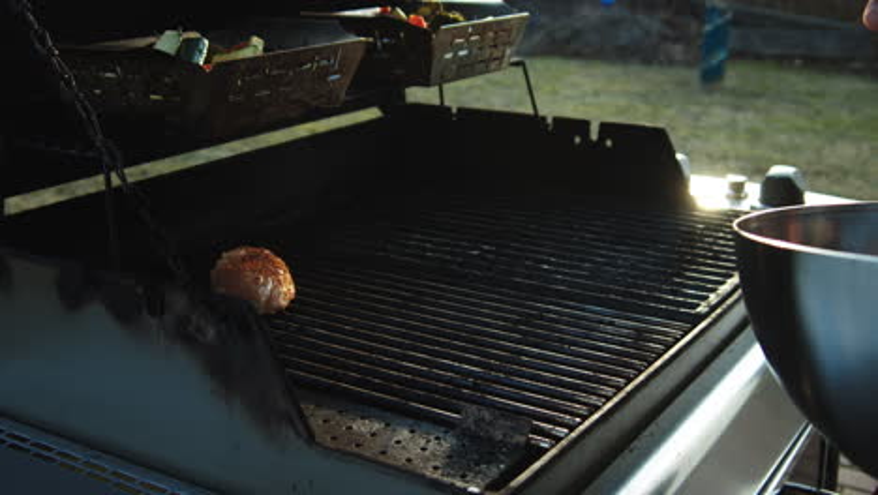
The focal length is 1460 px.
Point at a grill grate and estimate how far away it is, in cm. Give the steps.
Location: (501, 306)
Edges: (272, 329), (734, 280)
Size in pixels = √((734 - 272)² + (329 - 280)²) = 465 px
Actual size ≈ 53.0 cm
Distance from the camera = focal length × actual size / size in pixels = 1460 × 53.0 / 465 = 166.4 cm
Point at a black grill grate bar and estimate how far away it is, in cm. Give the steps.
Location: (546, 284)
Edges: (348, 242), (696, 310)
Size in pixels = √((696 - 348)² + (310 - 242)²) = 355 px
Actual size ≈ 41.3 cm
Distance from the camera = focal length × actual size / size in pixels = 1460 × 41.3 / 355 = 169.9 cm
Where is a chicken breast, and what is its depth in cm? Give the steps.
Location: (254, 278)
Edges: (216, 263), (295, 295)
Size in pixels = √((295 - 216)² + (295 - 263)²) = 85 px
Actual size ≈ 9.6 cm
Distance from the camera = focal length × actual size / size in pixels = 1460 × 9.6 / 85 = 164.9 cm
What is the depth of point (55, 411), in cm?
139.7
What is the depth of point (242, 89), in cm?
152.1
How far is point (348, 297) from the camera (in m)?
1.702
